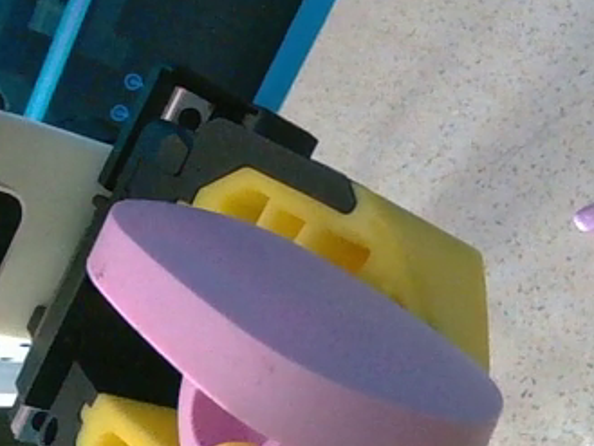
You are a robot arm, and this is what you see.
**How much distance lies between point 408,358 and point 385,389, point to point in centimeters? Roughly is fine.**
1

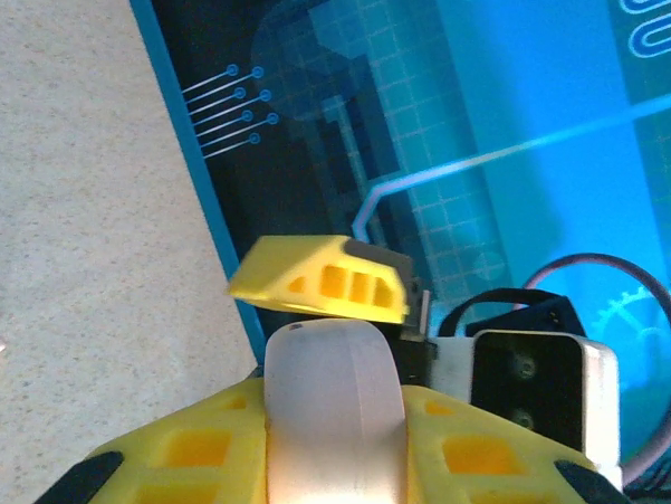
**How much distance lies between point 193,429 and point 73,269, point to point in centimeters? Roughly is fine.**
41

